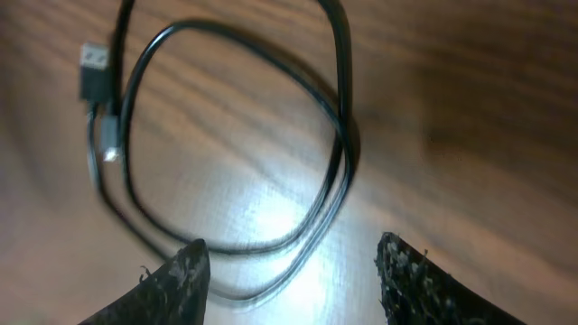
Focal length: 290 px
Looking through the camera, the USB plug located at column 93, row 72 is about 17.7 centimetres away.
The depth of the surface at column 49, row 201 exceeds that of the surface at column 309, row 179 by 7.3 centimetres.
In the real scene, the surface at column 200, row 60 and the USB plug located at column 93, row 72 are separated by 7.6 centimetres, point to point.
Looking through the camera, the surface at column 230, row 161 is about 15.9 centimetres away.
